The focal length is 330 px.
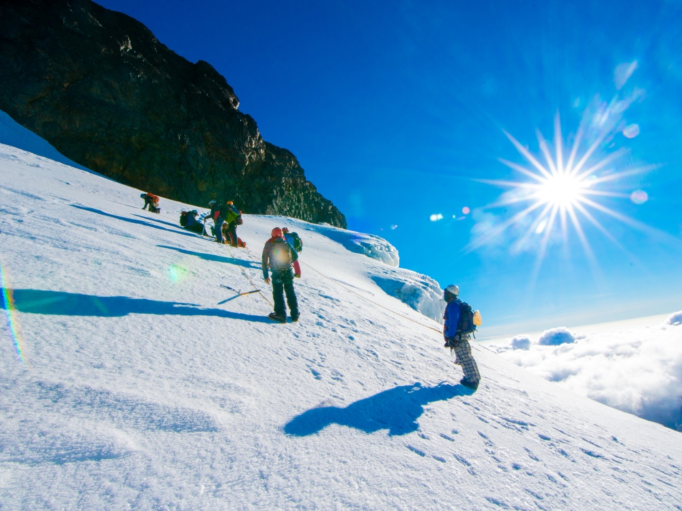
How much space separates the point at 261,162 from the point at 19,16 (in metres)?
26.7

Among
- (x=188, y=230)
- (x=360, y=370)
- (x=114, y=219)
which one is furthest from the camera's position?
(x=188, y=230)

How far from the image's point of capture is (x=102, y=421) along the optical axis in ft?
7.49

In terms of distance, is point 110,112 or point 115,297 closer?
point 115,297

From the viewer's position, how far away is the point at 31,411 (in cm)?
220

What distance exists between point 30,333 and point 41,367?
72 centimetres

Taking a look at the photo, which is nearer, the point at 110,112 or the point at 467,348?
the point at 467,348

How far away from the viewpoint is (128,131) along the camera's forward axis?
34.0 m

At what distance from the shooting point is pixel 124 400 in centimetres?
257

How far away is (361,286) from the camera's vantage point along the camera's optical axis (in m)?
16.1

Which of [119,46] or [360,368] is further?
[119,46]

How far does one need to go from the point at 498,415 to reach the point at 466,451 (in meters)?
1.51

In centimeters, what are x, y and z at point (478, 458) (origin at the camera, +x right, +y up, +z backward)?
(124, -183, -292)

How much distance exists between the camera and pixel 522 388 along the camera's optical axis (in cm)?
611

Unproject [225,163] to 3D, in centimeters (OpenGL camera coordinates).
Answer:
(-1491, 1196, -4329)

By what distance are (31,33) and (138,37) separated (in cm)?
1248

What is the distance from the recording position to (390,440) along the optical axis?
9.50 ft

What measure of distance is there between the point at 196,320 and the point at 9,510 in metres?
3.30

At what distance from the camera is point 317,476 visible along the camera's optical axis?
7.28 ft

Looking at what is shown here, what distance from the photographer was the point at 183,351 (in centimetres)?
371

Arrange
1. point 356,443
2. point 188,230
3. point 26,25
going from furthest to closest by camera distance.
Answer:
point 26,25 > point 188,230 > point 356,443

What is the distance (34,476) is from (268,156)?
53.8 m

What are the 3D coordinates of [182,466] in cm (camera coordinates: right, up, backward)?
(-97, -130, -206)
